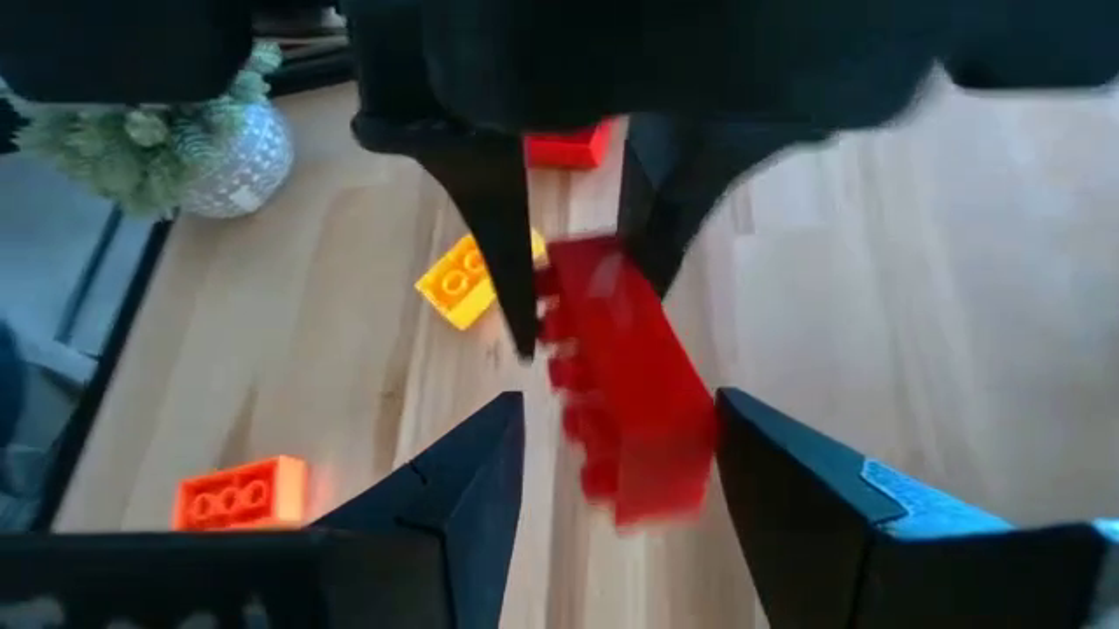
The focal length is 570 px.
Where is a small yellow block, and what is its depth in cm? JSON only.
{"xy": [457, 287], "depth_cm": 30.2}
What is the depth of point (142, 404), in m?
0.357
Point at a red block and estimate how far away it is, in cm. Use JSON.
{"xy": [639, 404], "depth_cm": 10.7}
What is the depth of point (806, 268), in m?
0.272
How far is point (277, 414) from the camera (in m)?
0.324
